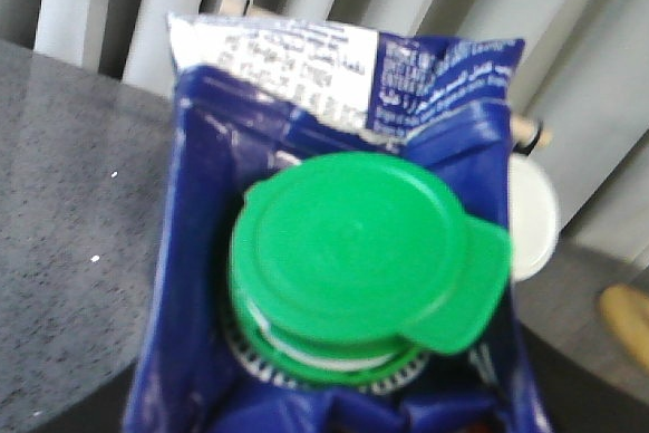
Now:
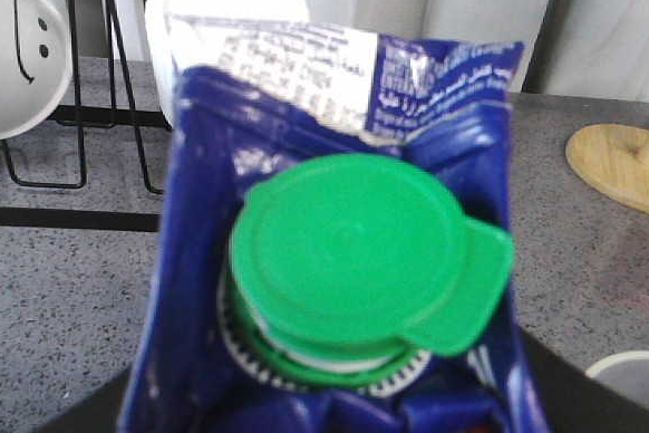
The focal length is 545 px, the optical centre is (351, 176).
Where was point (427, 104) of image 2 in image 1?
moved
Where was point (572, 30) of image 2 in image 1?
[612, 204]
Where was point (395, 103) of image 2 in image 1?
moved
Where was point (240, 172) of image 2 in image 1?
moved
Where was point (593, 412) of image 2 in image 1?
on the gripper
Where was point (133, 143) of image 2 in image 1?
hidden
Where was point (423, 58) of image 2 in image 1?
moved
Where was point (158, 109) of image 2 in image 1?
hidden
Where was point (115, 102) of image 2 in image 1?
hidden
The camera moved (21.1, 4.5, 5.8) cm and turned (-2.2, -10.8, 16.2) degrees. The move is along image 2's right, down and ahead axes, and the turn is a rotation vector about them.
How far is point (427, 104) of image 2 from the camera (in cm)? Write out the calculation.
In image 1: it moved, so can't triangulate
Estimated depth ≈ 8.7 cm
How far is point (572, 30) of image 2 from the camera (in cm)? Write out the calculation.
In image 1: (612, 204)
Lens distortion: small
Without the rotation = (612, 204) rotated by (2.2, 10.8, -16.2) degrees = (746, 87)
Parallax in x = 746 - 572 = 174 px
Pixels from centre = 746 - 351 = 395 px
Depth = (focal length × move right - pixels from centre × move ahead) / parallax = (545 × 21.1 - 395 × 5.8) / 174 = (11499.5 - 2291) / 174 = 9208.5 / 174 = 52.9 cm
